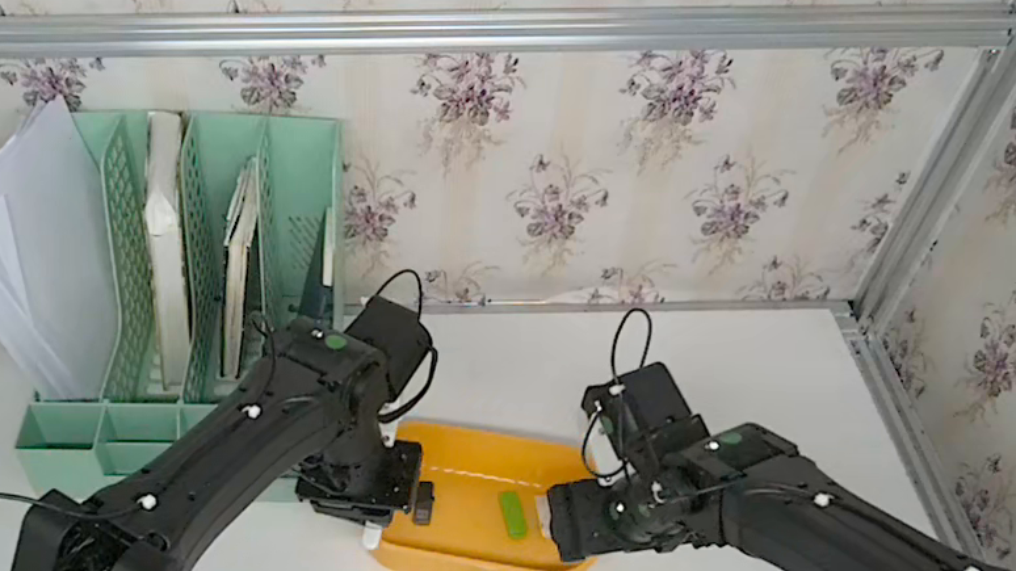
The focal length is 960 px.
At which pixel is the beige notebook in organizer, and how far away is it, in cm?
(242, 218), 102.3 cm
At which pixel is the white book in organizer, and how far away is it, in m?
(164, 214), 0.943 m
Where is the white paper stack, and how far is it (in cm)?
(30, 234), 96.0 cm
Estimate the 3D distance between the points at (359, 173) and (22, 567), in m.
0.716
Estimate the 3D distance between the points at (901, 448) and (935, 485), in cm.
5.9
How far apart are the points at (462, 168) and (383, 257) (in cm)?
16.1
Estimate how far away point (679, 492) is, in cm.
65.3
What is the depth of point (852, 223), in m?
1.194
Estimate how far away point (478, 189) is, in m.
1.148
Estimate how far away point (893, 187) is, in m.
1.151
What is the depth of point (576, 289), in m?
1.266
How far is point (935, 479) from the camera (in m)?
1.131
